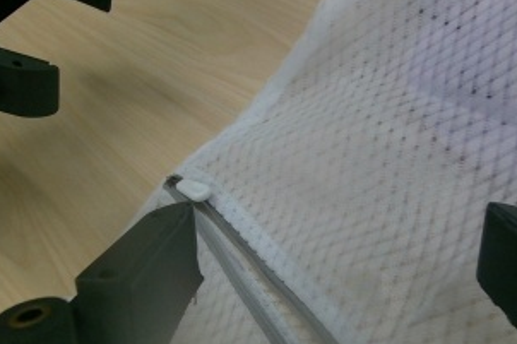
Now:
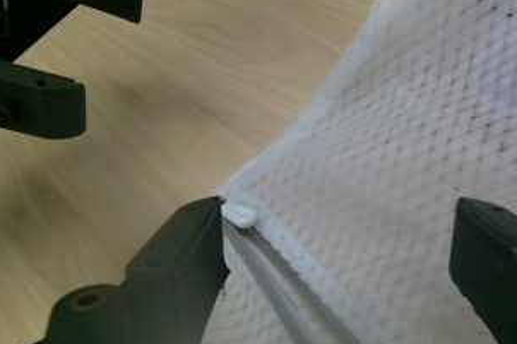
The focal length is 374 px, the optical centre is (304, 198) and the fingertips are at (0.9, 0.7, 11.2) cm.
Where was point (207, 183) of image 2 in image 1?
[166, 163]
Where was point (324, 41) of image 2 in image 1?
[278, 36]
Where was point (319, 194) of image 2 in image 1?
[269, 173]
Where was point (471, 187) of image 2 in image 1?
[408, 172]
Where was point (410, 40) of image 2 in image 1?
[350, 36]
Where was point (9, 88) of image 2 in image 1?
out of view
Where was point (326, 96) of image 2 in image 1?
[277, 85]
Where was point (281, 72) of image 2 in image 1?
[238, 63]
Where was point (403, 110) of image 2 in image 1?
[343, 97]
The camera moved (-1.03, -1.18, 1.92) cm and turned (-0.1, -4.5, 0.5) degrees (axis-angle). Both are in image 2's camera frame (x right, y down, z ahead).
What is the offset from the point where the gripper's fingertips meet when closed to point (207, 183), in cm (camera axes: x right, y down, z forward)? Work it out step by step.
In image 1: (166, 163)
Lens distortion: small
Corrected for the turn = (166, 163) rotated by (0.1, 4.5, -0.5) degrees = (198, 164)
Parallax in y = 164 - 183 = -19 px
Pixels from centre = 164 - 198 = -34 px
Depth = (focal length * move down - pixels from centre * move ahead) / parallax = (374 * (-1.18) - (-34) * 1.92) / (-19) = (-441.32 - (-65.28)) / (-19) = -376.04 / (-19) = 19.8 cm
Right of the camera = (x - centre x) * depth / focal length = (207 - 304) * 19.8 / 374 = -5.1 cm
Down from the camera = (y - centre y) * depth / focal length = (183 - 198) * 19.8 / 374 = -0.8 cm
Offset = (right, down, depth) - fingertips = (-5.1, -0.8, 19.8) - (0.9, 0.7, 11.2) = (-6.0, -1.5, 8.6) cm
Between the fingers? no
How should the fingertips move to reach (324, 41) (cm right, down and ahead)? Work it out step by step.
In image 1: (278, 36)
Lens distortion: small
Corrected for the turn = (278, 36) rotated by (0.1, 4.5, -0.5) degrees = (306, 36)
Parallax in x = 306 - 324 = -18 px
Pixels from centre = 306 - 304 = 2 px
Depth = (focal length * move right - pixels from centre * move ahead) / parallax = (374 * (-1.03) - 2 * 1.92) / (-18) = (-385.22 - 3.84) / (-18) = -389.06 / (-18) = 21.6 cm
Right of the camera = (x - centre x) * depth / focal length = (324 - 304) * 21.6 / 374 = 1.2 cm
Down from the camera = (y - centre y) * depth / focal length = (41 - 198) * 21.6 / 374 = -9.1 cm
Offset = (right, down, depth) - fingertips = (1.2, -9.1, 21.6) - (0.9, 0.7, 11.2) = (0.3, -9.8, 10.4) cm
Between the fingers? no
